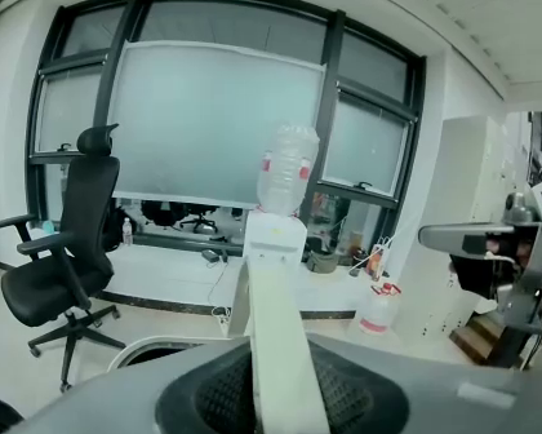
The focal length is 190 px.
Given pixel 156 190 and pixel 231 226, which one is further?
pixel 231 226

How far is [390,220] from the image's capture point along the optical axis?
170.4 centimetres

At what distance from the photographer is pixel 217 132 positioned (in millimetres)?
1392

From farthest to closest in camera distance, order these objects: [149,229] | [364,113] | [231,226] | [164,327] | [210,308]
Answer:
1. [231,226]
2. [149,229]
3. [364,113]
4. [210,308]
5. [164,327]

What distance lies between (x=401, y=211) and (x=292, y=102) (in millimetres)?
1347

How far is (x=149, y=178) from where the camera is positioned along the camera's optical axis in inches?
55.14

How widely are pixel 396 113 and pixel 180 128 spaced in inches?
69.69

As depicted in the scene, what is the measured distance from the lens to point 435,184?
1.27 metres

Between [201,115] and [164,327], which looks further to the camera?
[201,115]

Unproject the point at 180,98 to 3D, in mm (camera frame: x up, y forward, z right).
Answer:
(894, 1293, -673)

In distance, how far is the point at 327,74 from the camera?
1312 mm

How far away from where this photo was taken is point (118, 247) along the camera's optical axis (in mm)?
1321

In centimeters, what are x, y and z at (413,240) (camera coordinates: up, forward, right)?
(-17.6, 140.4, 120.0)

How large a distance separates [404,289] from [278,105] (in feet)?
5.99

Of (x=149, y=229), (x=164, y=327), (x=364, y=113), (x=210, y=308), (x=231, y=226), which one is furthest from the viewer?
(x=231, y=226)

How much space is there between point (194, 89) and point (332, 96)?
1024 millimetres

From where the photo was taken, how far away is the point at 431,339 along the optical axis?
1.15 m

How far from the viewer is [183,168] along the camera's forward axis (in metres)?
1.42

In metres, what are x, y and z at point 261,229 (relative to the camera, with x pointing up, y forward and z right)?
(-0.057, 0.918, -0.046)

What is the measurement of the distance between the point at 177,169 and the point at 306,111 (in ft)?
3.56

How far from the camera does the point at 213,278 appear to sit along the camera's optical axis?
1.26 m

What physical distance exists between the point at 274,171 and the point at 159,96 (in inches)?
45.71

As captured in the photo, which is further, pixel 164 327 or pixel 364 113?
pixel 364 113
